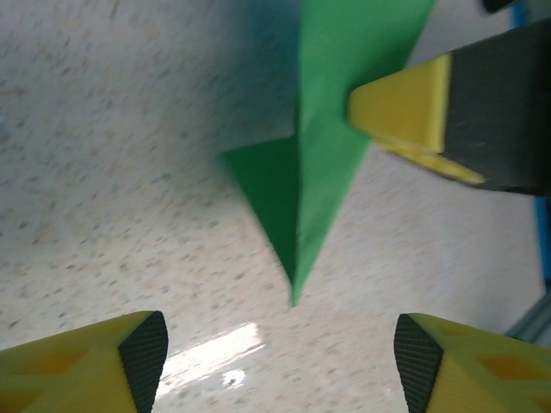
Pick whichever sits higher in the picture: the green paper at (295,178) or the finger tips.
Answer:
The green paper at (295,178) is higher in the picture.
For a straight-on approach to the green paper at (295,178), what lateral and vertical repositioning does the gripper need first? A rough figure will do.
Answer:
I'd say 1 cm to the right and 2 cm up.
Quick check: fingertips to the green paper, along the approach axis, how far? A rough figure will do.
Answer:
The green paper is 7 cm ahead.
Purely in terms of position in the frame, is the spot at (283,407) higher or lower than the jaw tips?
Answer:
The spot at (283,407) is lower in the frame.
